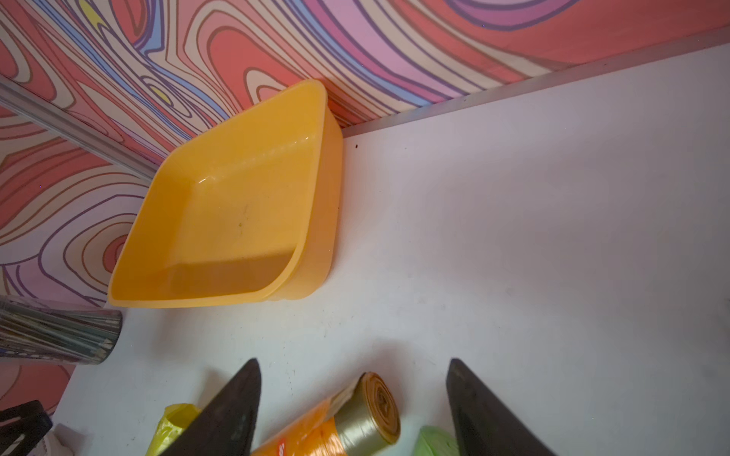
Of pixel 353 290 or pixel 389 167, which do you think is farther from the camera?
pixel 389 167

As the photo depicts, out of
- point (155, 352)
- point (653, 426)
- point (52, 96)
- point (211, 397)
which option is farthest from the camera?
point (52, 96)

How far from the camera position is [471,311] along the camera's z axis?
19.8cm

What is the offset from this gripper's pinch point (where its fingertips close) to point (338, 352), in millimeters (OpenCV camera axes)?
(-14, 57, 142)

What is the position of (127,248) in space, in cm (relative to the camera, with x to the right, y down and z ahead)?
(-33.6, 2.9, 38.3)

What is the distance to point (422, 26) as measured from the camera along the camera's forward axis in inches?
10.15

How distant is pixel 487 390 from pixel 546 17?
30.1 centimetres

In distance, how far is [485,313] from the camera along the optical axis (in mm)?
193

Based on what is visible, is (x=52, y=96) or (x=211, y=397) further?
(x=52, y=96)

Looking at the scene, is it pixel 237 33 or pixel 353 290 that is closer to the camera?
pixel 353 290

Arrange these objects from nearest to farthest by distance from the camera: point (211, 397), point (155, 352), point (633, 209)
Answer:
point (633, 209) → point (211, 397) → point (155, 352)

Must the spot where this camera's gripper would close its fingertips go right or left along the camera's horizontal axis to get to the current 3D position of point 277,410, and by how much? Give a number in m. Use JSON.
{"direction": "left", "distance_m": 0.073}

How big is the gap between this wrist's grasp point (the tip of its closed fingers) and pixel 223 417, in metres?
0.044

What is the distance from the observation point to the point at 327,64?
1.037ft

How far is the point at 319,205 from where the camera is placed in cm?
24.4

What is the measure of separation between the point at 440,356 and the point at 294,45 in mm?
345

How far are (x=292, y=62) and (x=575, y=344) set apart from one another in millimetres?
381

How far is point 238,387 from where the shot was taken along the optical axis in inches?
3.10

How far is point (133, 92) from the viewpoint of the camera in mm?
428

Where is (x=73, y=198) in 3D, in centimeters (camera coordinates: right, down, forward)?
(-56.8, -5.5, 52.1)

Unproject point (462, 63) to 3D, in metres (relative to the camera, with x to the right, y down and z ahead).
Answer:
(0.120, -0.167, 0.278)

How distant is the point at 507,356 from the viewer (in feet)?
0.581

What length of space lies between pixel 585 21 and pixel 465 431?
31.9cm

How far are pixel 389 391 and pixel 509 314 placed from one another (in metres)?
0.103

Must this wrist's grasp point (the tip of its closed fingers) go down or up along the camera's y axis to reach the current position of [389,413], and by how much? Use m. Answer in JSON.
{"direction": "down", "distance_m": 0.068}

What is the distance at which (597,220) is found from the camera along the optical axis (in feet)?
0.597

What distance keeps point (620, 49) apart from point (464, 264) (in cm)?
23.7
